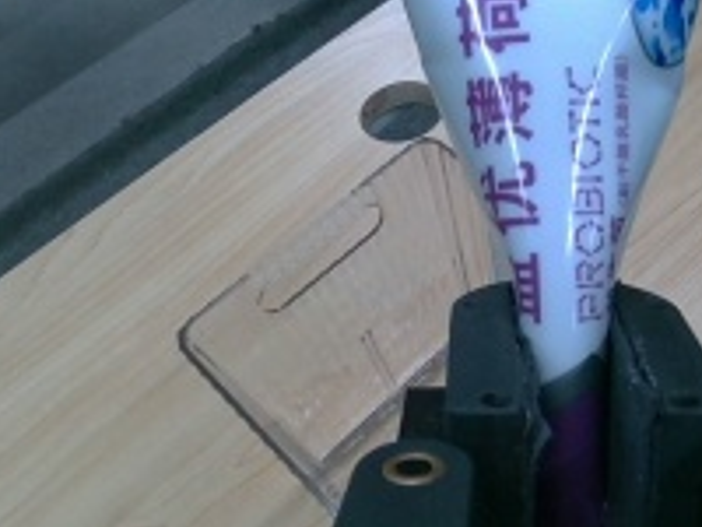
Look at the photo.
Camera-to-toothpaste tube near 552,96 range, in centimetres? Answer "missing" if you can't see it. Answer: 8.4
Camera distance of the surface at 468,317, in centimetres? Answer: 9.3
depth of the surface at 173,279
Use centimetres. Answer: 41.9
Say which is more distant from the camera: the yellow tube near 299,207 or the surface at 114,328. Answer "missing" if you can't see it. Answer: missing
